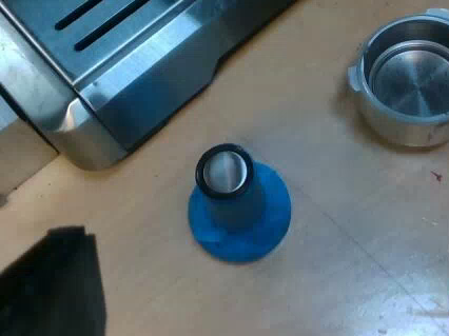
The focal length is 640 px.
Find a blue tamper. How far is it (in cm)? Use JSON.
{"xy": [239, 199], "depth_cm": 25.8}
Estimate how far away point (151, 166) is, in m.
0.334
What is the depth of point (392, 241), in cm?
31.2
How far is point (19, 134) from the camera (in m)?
0.301
